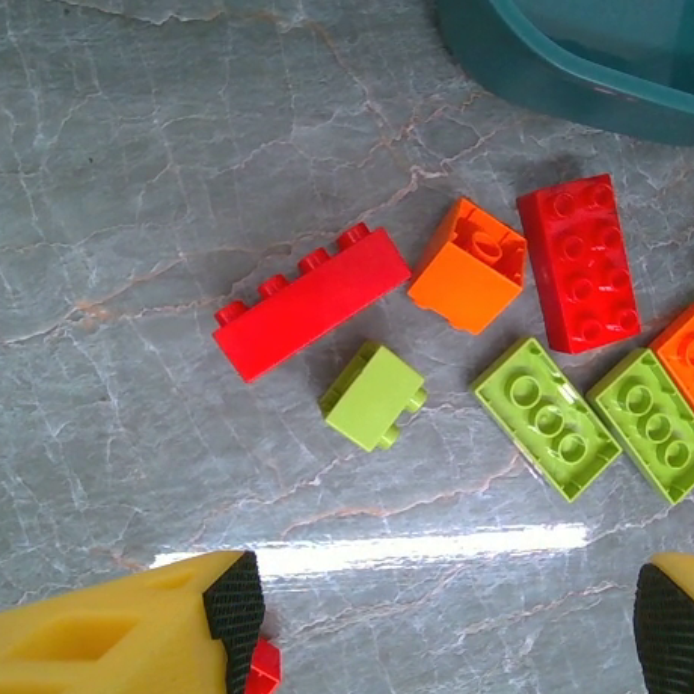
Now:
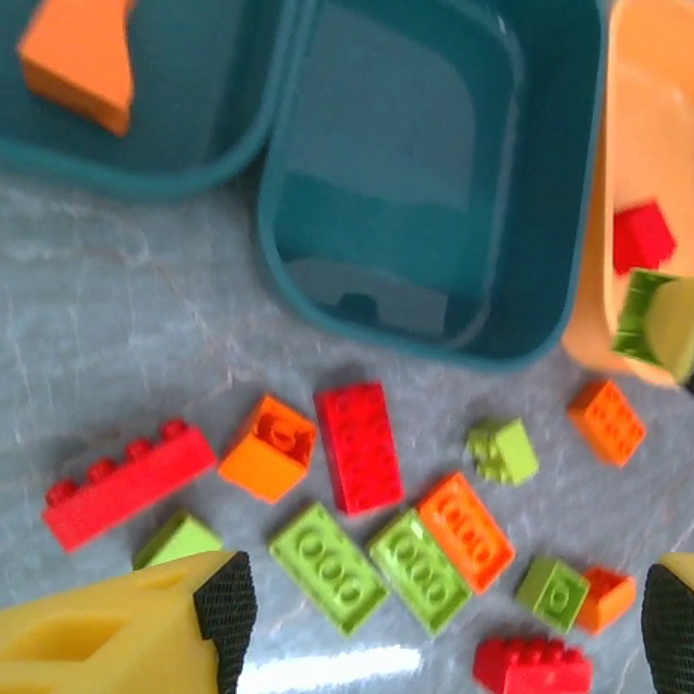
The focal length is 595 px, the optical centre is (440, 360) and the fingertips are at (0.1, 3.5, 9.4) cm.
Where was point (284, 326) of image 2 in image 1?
[476, 109]
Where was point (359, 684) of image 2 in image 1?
[581, 555]
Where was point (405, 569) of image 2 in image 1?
[637, 424]
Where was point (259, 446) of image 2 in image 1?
[457, 261]
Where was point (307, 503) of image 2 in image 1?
[516, 337]
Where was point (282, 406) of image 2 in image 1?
[482, 211]
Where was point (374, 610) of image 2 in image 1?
[601, 471]
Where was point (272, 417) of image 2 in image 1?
[471, 224]
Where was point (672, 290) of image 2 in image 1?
out of view
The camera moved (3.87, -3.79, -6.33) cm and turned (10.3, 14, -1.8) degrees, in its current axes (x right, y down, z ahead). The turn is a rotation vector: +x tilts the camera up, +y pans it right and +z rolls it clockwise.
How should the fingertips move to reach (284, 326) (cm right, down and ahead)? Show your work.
In image 1: (476, 109)
Lens distortion: small
Corrected for the turn = (476, 109) rotated by (-10.3, -14, 1.8) degrees = (337, 224)
Parallax in y = 224 - 326 = -102 px
Pixels from centre = 224 - 360 = -136 px
Depth = (focal length * move down - pixels from centre * move ahead) / parallax = (595 * (-3.79) - (-136) * (-6.33)) / (-102) = (-2255.05 - 860.88) / (-102) = -3115.93 / (-102) = 30.5 cm
Right of the camera = (x - centre x) * depth / focal length = (284 - 440) * 30.5 / 595 = -8.0 cm
Down from the camera = (y - centre y) * depth / focal length = (326 - 360) * 30.5 / 595 = -1.7 cm
Offset = (right, down, depth) - fingertips = (-8.0, -1.7, 30.5) - (0.1, 3.5, 9.4) = (-8.1, -5.2, 21.1) cm
Between the fingers? no
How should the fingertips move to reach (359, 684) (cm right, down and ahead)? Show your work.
In image 1: (581, 555)
Lens distortion: small
Corrected for the turn = (581, 555) rotated by (-10.3, -14, 1.8) degrees = (430, 678)
Parallax in x = 430 - 359 = 71 px
Pixels from centre = 430 - 440 = -10 px
Depth = (focal length * move right - pixels from centre * move ahead) / parallax = (595 * 3.87 - (-10) * (-6.33)) / 71 = (2302.65 - 63.3) / 71 = 2239.35 / 71 = 31.5 cm
Right of the camera = (x - centre x) * depth / focal length = (359 - 440) * 31.5 / 595 = -4.3 cm
Down from the camera = (y - centre y) * depth / focal length = (684 - 360) * 31.5 / 595 = 17.2 cm
Offset = (right, down, depth) - fingertips = (-4.3, 17.2, 31.5) - (0.1, 3.5, 9.4) = (-4.4, 13.7, 22.1) cm
Between the fingers? no
